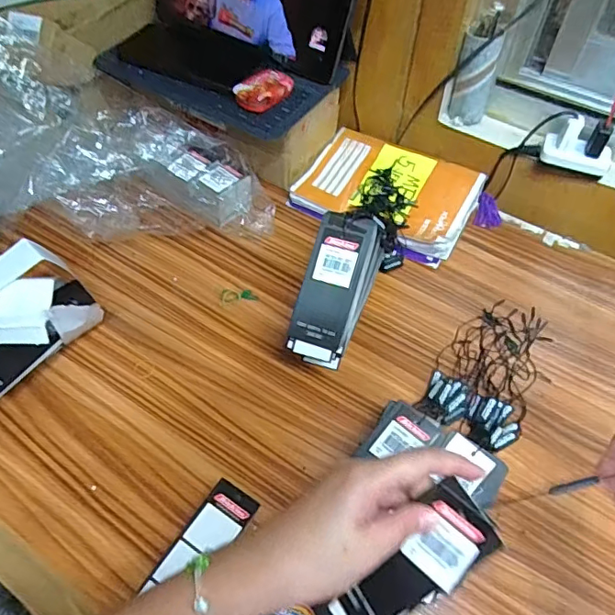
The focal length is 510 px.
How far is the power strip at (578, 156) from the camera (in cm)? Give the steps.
Opposite edges: (541, 147), (610, 164)
Actual span ≈ 7.9 cm
Apparent span = √((610 − 541)² + (164 − 147)²) = 71 px
Depth = focal length × actual span / apparent span = 510 × 7.9 / 71 = 56.7 cm
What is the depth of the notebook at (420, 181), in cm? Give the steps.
Opposite edges: (312, 163), (468, 221)
Actual span ≈ 20.8 cm
Apparent span = √((468 − 312)² + (221 − 163)²) = 166 px
Depth = focal length × actual span / apparent span = 510 × 20.8 / 166 = 63.9 cm
